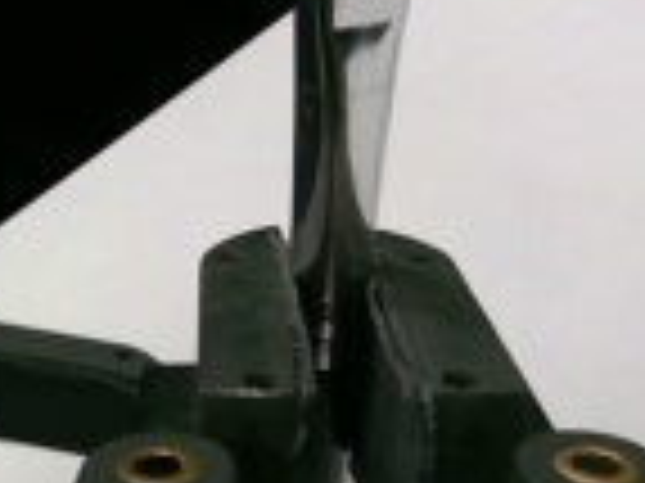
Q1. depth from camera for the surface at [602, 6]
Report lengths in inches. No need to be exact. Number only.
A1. 19

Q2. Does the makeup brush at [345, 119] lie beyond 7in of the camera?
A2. No

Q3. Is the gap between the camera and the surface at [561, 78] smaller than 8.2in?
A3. No

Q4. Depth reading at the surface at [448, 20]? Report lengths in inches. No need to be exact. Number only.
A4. 21

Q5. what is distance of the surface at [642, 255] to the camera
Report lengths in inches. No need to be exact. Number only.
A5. 13

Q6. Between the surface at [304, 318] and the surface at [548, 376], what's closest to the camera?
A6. surface at [304, 318]

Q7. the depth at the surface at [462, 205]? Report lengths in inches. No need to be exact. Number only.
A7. 15

